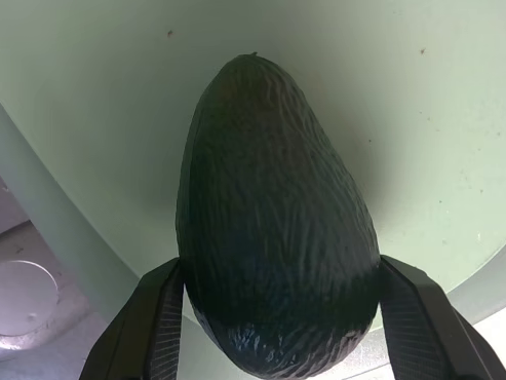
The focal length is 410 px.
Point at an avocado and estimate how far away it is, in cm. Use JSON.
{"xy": [277, 238], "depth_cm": 9.6}
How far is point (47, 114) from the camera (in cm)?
15.0
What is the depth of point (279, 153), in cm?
9.9
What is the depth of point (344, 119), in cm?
14.4
